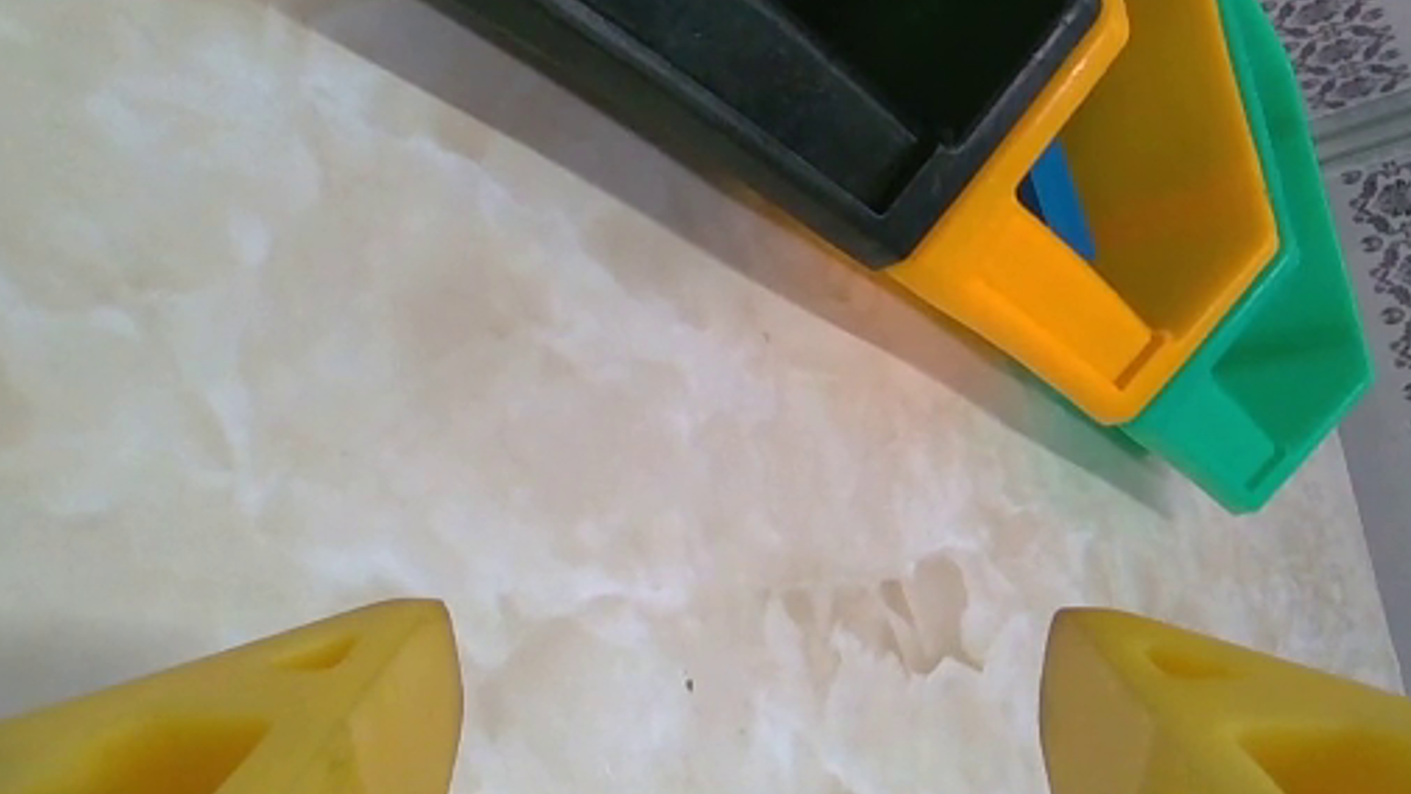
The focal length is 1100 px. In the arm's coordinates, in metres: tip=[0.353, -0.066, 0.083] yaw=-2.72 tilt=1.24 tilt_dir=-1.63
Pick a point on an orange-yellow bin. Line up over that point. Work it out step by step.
Orange-yellow bin: pixel (1146, 110)
Going straight down, the gripper lands at: (286, 724)
Error right in the picture ≈ 0.200 m
Error up in the picture ≈ 0.189 m
Picture right, in the arm's axes = (cos(yaw), sin(yaw)) = (cos(-2.72), sin(-2.72)) = (-0.912, -0.409)
Picture up, in the arm's axes = (-sin(yaw), cos(yaw)) = (0.409, -0.912)
Move = error right × picture right + error up × picture up = 0.200 × (-0.912, -0.409) + 0.189 × (0.409, -0.912) = (-0.105, -0.254) m
Goal = tip + move = (0.353, -0.066) + (-0.105, -0.254) = (0.248, -0.320) m
Length of the move = √((-0.105)² + (-0.254)²) = 0.275 m
Lined up to begin with (within 0.02 m)? 0.275 ≥ 0.02, so no
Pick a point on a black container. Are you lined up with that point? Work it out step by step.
Black container: pixel (856, 82)
Going straight down, the gripper lands at: (286, 724)
Error right in the picture ≈ 0.056 m
Error up in the picture ≈ 0.110 m
Picture right, in the arm's axes = (cos(yaw), sin(yaw)) = (cos(-2.72), sin(-2.72)) = (-0.912, -0.409)
Picture up, in the arm's axes = (-sin(yaw), cos(yaw)) = (0.409, -0.912)
Move = error right × picture right + error up × picture up = 0.056 × (-0.912, -0.409) + 0.110 × (0.409, -0.912) = (-0.006, -0.123) m
Goal = tip + move = (0.353, -0.066) + (-0.006, -0.123) = (0.347, -0.189) m
Length of the move = √((-0.006)² + (-0.123)²) = 0.123 m
Lined up (within 0.02 m)? 0.123 ≥ 0.02, so no
